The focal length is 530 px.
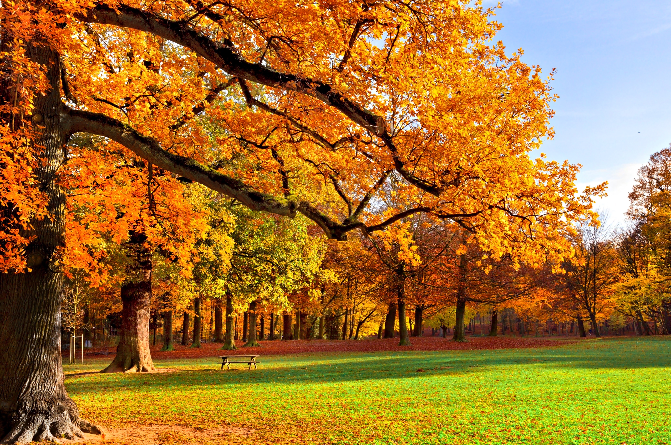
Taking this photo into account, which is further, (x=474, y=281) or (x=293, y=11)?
(x=474, y=281)

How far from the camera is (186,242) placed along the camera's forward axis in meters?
14.5

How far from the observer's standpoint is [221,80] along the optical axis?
1549 centimetres

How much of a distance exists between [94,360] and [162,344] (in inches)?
592

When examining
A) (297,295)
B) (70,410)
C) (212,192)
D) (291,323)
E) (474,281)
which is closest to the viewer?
(70,410)

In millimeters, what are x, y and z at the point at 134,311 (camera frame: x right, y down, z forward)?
(-6979, 3111, 18999)

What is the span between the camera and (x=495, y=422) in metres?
8.38

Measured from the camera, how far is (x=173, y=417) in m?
9.94

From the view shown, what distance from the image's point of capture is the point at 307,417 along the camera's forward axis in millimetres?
9423

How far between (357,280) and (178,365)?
17.9 meters

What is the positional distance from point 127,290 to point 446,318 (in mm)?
36276

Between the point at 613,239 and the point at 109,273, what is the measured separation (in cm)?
4298

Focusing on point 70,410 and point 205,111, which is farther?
point 205,111

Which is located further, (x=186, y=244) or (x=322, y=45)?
(x=186, y=244)

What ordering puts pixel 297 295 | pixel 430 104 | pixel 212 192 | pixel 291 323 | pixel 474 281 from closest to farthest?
pixel 430 104
pixel 212 192
pixel 474 281
pixel 297 295
pixel 291 323

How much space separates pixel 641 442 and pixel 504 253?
16.8 feet

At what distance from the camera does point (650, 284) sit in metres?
36.0

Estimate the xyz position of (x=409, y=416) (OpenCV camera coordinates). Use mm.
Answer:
(1307, 3421, 9224)

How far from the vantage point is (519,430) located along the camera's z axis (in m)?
7.78

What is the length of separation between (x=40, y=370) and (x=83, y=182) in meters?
4.20

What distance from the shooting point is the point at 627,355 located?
21110mm

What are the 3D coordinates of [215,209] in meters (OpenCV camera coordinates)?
(-4.70, -0.50, 21.32)

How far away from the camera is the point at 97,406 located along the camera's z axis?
37.9 feet
